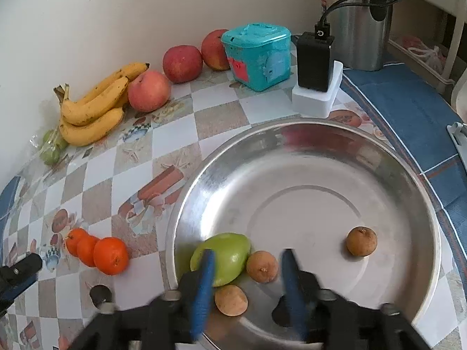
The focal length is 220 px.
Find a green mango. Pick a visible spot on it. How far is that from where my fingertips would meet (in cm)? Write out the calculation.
Where the fingertips would meet: at (248, 259), depth ≈ 12.9 cm
Green mango: at (225, 260), depth ≈ 15.7 cm
Forward = object depth - fingertip depth = 15.7 - 12.9 = 2.8 cm
Right of the fingertips ≈ -1.6 cm
Down from the fingertips ≈ 0.9 cm
Straight-line distance = √(forward² + right² + down²) = √(2.8² + (-1.6)² + 0.9²) = 3.3 cm
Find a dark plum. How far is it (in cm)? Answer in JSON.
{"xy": [281, 312], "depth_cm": 14.5}
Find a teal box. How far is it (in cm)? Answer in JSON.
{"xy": [261, 52], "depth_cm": 22.8}
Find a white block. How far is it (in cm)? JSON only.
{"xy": [313, 102], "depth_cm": 23.1}
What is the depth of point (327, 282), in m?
0.163
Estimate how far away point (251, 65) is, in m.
0.247
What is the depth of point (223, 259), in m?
0.156
